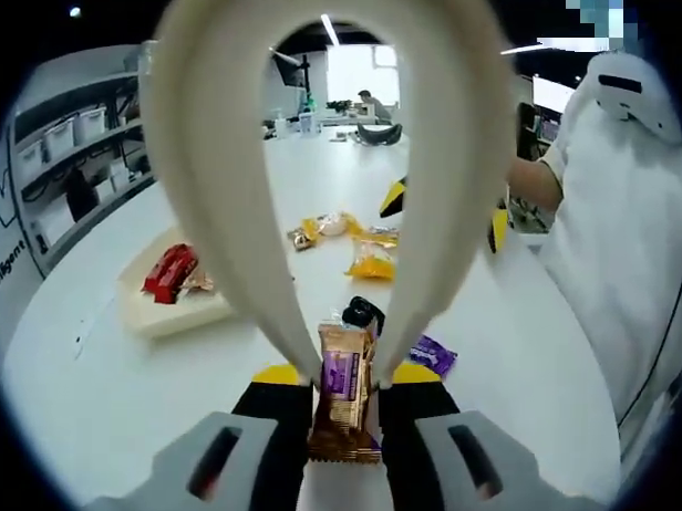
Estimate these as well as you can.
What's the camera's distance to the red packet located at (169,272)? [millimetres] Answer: The depth is 209 millimetres.
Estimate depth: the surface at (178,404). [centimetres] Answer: Roughly 11.5 centimetres from the viewpoint.
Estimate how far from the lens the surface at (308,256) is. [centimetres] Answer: The camera is 25.6 centimetres from the surface at (308,256).
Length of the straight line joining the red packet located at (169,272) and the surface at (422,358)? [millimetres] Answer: My estimate is 260 millimetres.
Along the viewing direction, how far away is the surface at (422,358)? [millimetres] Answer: The camera is 141 millimetres from the surface at (422,358).
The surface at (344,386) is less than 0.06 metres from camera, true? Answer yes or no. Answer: No
